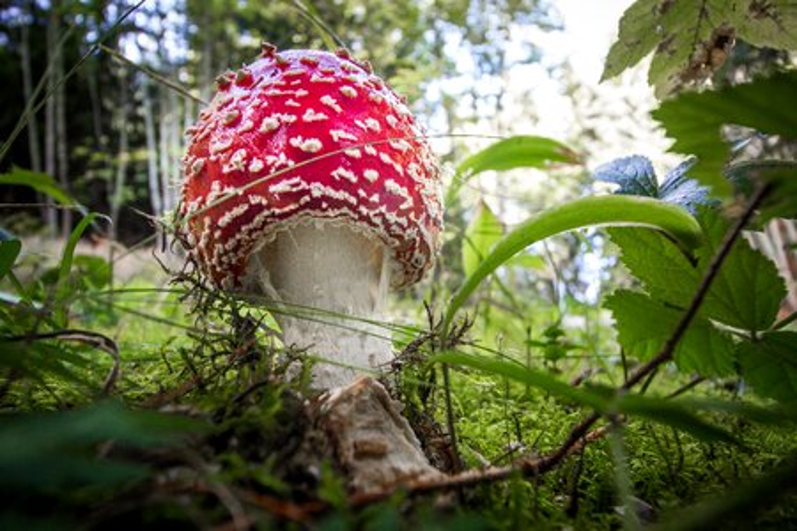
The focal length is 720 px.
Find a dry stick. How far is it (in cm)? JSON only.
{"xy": [583, 429], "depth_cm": 19.6}
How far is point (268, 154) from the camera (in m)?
0.254
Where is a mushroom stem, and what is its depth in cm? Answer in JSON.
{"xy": [328, 298], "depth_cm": 27.9}
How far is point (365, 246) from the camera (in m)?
0.284
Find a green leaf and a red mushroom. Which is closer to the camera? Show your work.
Green leaf: pixel (578, 220), depth ≈ 20.6 cm
Red mushroom: pixel (312, 197), depth ≈ 25.2 cm
Compare the depths: 20.6 < 25.2
Closer to the camera: green leaf
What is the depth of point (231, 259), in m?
0.272
